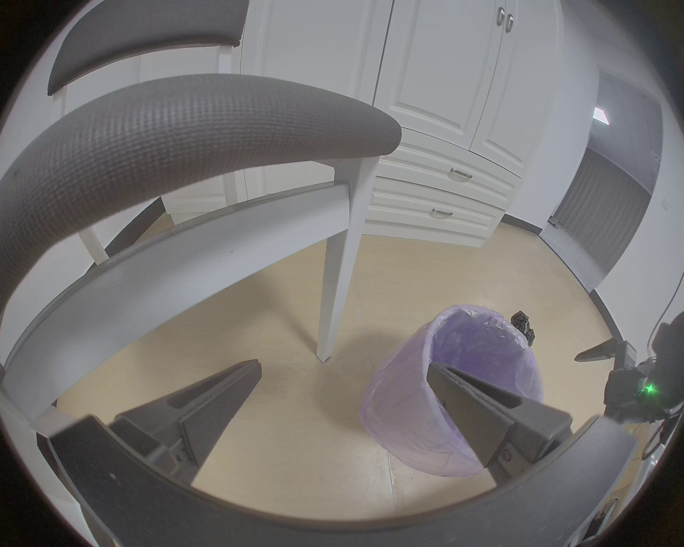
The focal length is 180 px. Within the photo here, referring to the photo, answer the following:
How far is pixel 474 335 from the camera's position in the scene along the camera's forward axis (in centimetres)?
27.8

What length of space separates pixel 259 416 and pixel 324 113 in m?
0.45

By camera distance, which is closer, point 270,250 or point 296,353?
point 270,250

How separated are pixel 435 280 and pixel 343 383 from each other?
50.5cm

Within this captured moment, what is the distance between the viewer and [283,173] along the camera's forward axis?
1.872 feet

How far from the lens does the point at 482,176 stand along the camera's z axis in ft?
1.96

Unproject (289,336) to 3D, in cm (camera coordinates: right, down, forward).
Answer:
(-12.9, 15.2, 43.3)

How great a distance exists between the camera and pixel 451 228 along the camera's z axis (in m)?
0.80

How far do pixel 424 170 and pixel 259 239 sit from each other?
2.310 feet

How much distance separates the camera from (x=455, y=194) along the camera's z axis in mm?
663

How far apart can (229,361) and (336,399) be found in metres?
0.26

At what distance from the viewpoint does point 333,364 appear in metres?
0.40

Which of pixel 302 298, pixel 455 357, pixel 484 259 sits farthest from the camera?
pixel 484 259

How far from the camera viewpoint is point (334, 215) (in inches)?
5.42

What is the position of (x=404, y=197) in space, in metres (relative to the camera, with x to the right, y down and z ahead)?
(0.248, -0.304, 0.674)

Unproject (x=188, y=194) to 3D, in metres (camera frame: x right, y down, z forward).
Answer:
(-0.594, -0.310, 0.555)

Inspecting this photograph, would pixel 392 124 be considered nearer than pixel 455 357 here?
Yes

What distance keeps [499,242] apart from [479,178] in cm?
73.0

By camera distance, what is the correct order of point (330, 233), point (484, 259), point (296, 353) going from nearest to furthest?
point (330, 233), point (296, 353), point (484, 259)

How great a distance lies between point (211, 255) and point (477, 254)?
3.718 feet

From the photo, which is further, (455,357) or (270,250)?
(455,357)

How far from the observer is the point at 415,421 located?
0.16 meters

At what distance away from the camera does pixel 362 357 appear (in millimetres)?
423
